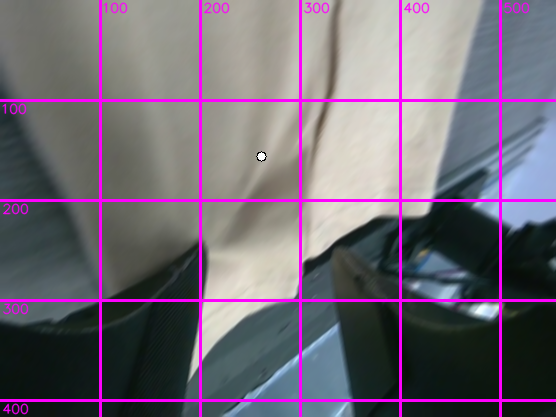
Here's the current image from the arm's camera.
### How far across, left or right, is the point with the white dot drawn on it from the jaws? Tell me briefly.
From here, 4 mm left.

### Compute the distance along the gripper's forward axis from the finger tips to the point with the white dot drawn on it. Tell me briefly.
That'd be 28 mm.

